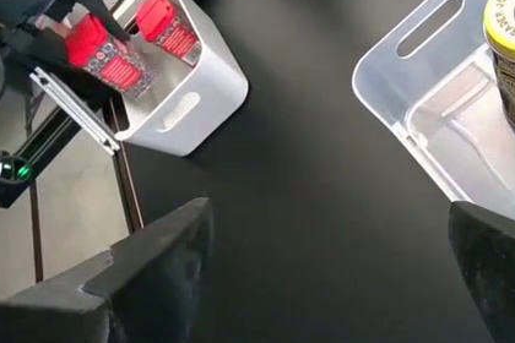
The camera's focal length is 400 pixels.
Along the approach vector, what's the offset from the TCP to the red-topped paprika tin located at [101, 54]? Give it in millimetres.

approximately 320 millimetres

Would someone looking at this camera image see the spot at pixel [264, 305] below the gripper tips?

yes

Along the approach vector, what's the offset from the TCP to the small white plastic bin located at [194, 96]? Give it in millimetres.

approximately 293 millimetres

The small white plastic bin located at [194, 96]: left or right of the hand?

left

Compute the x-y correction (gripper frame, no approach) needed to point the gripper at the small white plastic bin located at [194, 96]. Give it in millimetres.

left: 112 millimetres, then down: 35 millimetres

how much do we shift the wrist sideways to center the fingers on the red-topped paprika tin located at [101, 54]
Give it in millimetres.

left: 212 millimetres

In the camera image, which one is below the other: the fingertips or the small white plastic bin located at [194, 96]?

the fingertips

